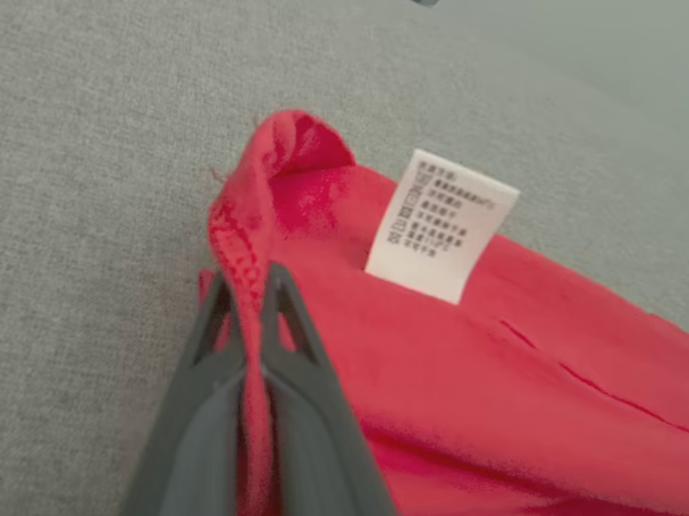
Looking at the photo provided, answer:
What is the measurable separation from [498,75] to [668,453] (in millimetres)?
240

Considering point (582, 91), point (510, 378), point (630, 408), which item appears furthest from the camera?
point (582, 91)

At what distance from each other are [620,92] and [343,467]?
924 mm

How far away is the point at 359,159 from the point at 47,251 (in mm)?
130

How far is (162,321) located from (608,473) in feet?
0.467

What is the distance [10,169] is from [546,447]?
17.8cm

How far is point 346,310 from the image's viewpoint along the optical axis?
0.165 metres

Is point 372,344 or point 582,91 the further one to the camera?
point 582,91

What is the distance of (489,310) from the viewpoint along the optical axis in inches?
7.92

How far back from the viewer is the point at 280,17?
0.268 metres

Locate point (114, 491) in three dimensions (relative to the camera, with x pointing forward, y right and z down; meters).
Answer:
(0.125, -0.053, 0.055)

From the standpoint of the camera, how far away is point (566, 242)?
27.7 centimetres

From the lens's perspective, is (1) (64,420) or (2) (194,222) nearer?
(1) (64,420)

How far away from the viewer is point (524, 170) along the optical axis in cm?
29.5

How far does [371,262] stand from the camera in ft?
0.586

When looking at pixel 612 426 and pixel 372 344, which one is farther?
pixel 612 426

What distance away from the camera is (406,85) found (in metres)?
0.288

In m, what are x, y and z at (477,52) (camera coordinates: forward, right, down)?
(0.368, 0.086, -0.134)

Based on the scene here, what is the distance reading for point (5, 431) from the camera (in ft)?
0.387

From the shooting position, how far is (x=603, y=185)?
13.13 inches

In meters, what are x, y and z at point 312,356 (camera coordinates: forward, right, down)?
(0.082, -0.005, 0.014)

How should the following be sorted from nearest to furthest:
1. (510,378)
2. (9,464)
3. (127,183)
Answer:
(9,464) → (127,183) → (510,378)

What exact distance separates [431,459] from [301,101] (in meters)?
0.149
